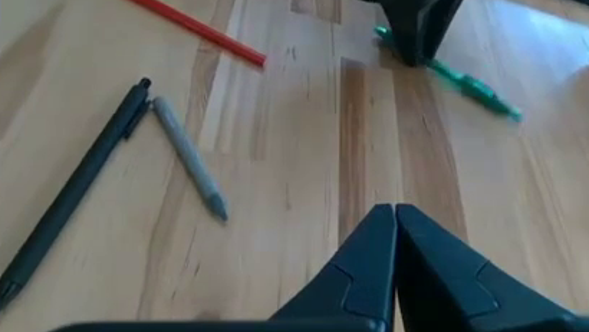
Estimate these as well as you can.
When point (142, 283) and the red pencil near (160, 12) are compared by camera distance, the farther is the red pencil near (160, 12).
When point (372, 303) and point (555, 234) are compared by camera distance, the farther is point (555, 234).
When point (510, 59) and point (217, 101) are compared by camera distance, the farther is point (510, 59).
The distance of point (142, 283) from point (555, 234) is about 26.5 cm.
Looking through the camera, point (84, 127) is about 27.0 cm away.
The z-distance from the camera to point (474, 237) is 29.1 cm.
